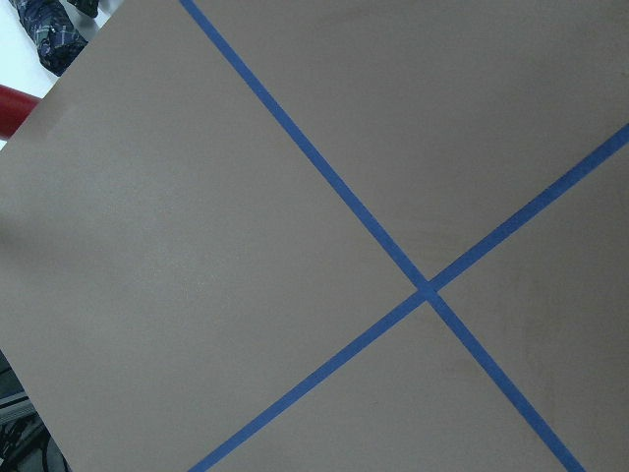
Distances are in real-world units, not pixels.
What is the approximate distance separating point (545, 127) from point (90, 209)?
422mm

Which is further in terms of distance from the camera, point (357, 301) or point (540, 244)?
point (357, 301)

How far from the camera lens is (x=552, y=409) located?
1.097 ft

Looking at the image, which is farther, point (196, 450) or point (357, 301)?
point (196, 450)

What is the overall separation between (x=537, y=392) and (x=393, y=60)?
0.919 feet

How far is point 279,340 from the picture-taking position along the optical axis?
401mm

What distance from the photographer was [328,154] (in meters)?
0.389

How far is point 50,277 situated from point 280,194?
273 millimetres

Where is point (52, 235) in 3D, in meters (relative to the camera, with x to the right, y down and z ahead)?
(-0.277, -0.003, 0.481)

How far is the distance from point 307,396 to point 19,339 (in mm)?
331

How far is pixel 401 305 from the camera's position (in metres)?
0.368

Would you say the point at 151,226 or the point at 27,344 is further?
the point at 27,344

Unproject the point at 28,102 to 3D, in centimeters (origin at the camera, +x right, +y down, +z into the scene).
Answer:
(-33.3, -15.8, 52.8)

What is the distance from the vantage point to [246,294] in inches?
16.19

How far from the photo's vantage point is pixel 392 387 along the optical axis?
0.370 meters

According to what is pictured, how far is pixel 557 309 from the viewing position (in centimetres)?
33.4

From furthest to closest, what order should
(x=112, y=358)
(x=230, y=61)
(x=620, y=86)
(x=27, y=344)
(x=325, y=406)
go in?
(x=27, y=344) > (x=112, y=358) > (x=230, y=61) > (x=325, y=406) > (x=620, y=86)

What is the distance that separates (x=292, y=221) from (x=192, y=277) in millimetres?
112

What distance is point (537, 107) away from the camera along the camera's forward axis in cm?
33.9

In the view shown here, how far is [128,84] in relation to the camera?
453mm

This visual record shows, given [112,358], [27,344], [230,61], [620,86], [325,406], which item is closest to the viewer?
[620,86]

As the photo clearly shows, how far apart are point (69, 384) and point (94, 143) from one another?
0.251 metres

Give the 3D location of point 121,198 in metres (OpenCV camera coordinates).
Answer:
(-0.192, -0.040, 0.454)
